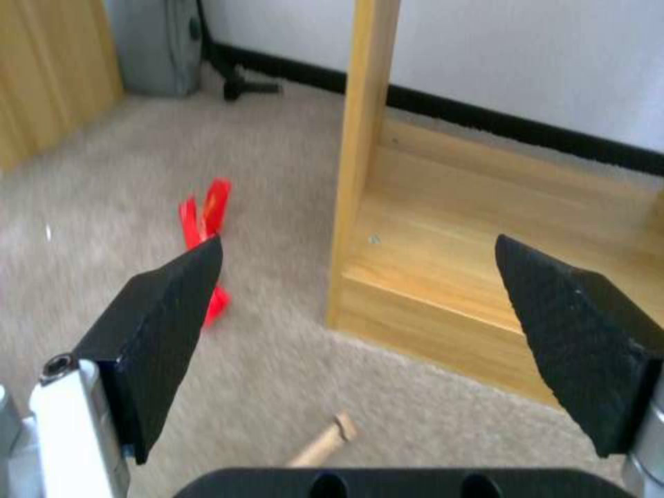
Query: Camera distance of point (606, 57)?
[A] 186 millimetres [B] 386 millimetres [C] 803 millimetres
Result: [C]
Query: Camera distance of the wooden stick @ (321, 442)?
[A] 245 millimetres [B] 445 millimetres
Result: [B]
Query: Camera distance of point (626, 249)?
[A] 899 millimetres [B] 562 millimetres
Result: [B]
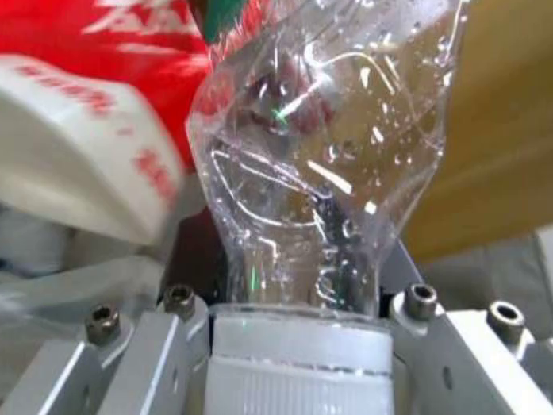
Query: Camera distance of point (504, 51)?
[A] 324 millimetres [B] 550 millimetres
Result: [B]
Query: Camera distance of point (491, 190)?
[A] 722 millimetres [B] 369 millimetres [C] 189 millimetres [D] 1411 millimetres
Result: [A]
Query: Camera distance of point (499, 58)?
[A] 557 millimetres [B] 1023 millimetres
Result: [A]
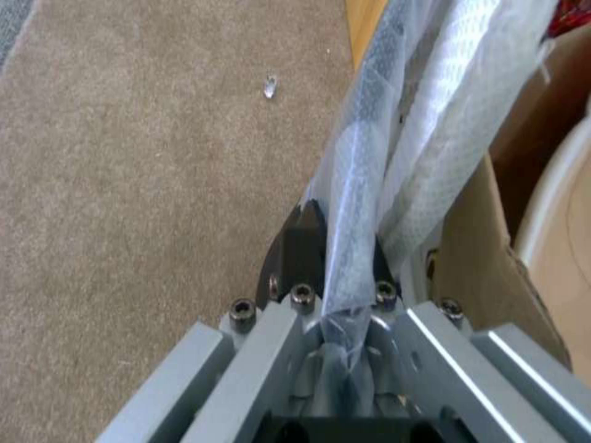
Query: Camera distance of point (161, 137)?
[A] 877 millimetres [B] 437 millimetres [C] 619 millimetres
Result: [B]
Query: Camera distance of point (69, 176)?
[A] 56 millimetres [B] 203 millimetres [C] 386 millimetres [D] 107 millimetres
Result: [C]
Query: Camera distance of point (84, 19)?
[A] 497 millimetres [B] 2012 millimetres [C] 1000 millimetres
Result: [A]
